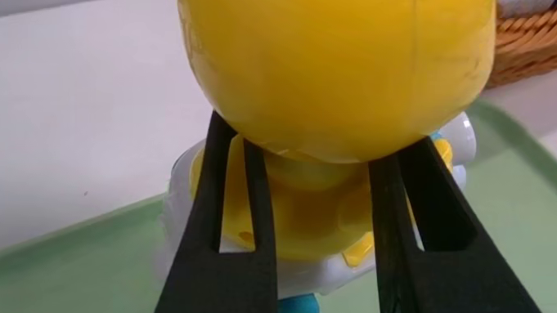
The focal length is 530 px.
Estimate the distance between the camera and the spot at pixel (53, 149). [inches] Return JSON. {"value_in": 10.1}
Between the spot at pixel (504, 139) and the spot at pixel (33, 237), which is further from where the shot was taken? Return JSON. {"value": "spot at pixel (504, 139)"}
Estimate depth: the spot at pixel (124, 69). [inches] Return JSON. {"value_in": 11.8}
how far away is the spot at pixel (483, 200) from the camera in this shot
[inches] Return JSON. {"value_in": 11.0}
Let me know the depth of the spot at pixel (72, 116). [inches] Return JSON. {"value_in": 10.7}
Camera distance of the spot at pixel (514, 60), in inches? Return JSON. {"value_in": 11.8}
how far is it the spot at pixel (33, 237) to the spot at pixel (483, 200)
[inches] Return JSON. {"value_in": 8.6}
